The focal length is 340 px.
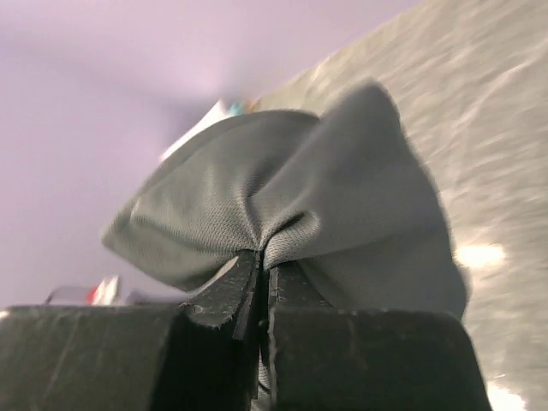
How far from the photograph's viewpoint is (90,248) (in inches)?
32.84

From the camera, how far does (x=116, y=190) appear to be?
0.91 meters

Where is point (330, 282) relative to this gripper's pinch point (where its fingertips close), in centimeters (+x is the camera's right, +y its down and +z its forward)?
(2.5, 1.2, -1.9)

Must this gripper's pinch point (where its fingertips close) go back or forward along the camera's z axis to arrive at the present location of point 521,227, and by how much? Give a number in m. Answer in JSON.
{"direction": "forward", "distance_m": 0.291}

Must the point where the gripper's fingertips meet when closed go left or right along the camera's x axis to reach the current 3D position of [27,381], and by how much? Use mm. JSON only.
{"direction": "left", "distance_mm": 17}

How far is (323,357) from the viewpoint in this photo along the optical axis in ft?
0.10

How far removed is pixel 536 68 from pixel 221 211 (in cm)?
54.5

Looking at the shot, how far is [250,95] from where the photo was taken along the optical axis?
0.95 meters

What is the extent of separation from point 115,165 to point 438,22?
0.84 meters

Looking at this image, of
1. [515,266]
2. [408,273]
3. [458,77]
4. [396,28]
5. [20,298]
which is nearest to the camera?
[408,273]

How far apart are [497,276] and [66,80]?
1049mm

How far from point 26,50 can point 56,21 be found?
5.99 inches

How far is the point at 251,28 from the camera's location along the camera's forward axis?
724mm

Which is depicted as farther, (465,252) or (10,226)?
(10,226)

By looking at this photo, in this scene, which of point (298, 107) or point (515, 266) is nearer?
point (515, 266)

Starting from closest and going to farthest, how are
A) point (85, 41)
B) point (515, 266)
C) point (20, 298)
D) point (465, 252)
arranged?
1. point (515, 266)
2. point (465, 252)
3. point (20, 298)
4. point (85, 41)

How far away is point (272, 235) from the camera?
121mm

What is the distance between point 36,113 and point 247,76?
1.724 feet

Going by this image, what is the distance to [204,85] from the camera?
91.8 cm

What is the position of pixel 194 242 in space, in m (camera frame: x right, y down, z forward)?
(-0.034, 0.015, 0.133)

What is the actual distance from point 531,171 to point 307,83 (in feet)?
1.68

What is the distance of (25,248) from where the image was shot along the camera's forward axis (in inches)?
29.13

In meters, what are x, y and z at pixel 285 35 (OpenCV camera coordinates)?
(0.010, -0.372, 0.739)

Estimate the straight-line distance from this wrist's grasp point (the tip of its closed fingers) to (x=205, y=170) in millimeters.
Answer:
44

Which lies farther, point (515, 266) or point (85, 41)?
point (85, 41)

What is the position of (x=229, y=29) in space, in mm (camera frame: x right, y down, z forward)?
(-114, -381, 729)

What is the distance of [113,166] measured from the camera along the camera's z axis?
920 millimetres
